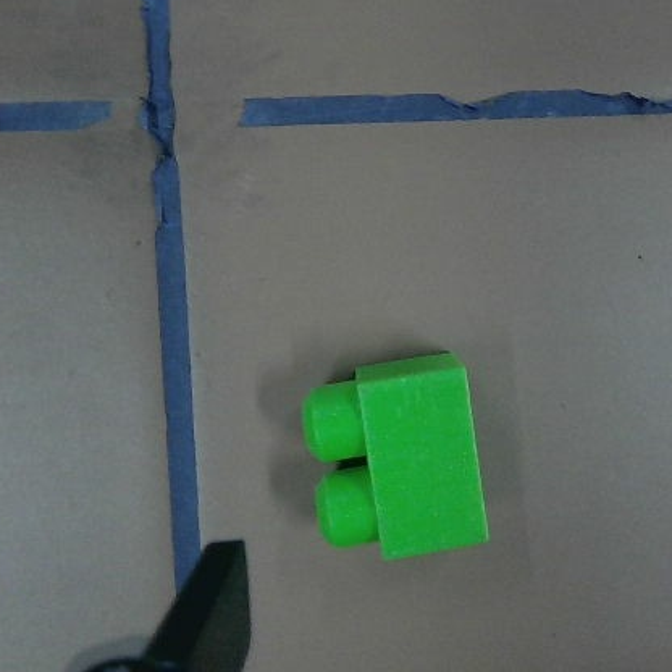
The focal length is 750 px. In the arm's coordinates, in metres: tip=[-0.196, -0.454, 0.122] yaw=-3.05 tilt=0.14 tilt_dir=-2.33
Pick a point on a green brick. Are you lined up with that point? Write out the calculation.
Green brick: pixel (401, 417)
Going straight down, the gripper lands at: (424, 451)
Error right in the picture ≈ -0.008 m
Error up in the picture ≈ 0.012 m
Picture right, in the arm's axes = (cos(yaw), sin(yaw)) = (cos(-3.05), sin(-3.05)) = (-0.996, -0.091)
Picture up, in the arm's axes = (-sin(yaw), cos(yaw)) = (0.091, -0.996)
Move = error right · picture right + error up · picture up = -0.008 · (-0.996, -0.091) + 0.012 · (0.091, -0.996) = (0.009, -0.011) m
Target = tip + move = (-0.196, -0.454) + (0.009, -0.011) = (-0.187, -0.465) m
Length of the move = √(0.009² + (-0.011)²) = 0.014 m
Lined up (within 0.02 m)? 0.014 < 0.02, so yes
